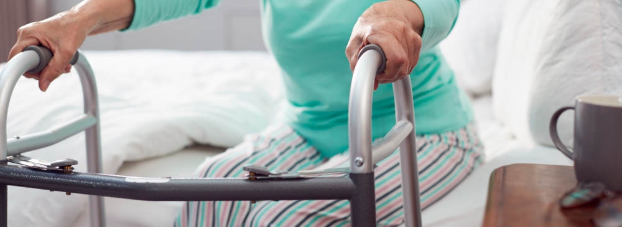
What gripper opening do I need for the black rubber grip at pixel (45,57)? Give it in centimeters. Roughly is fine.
Approximately 4 cm.

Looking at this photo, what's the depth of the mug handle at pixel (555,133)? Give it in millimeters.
Approximately 828 mm.

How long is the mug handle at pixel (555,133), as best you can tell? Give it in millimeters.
Approximately 69 mm.

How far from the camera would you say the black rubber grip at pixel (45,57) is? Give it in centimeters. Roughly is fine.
Approximately 96 cm.

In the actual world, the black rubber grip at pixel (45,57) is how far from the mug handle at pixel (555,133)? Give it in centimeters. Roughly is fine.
Approximately 81 cm.

